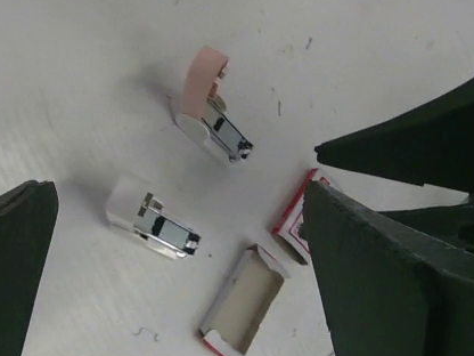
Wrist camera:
**Question:** Let me know the length of the box @ (229, 328). (Unit: millimetres) Digits only.
**Answer:** 77

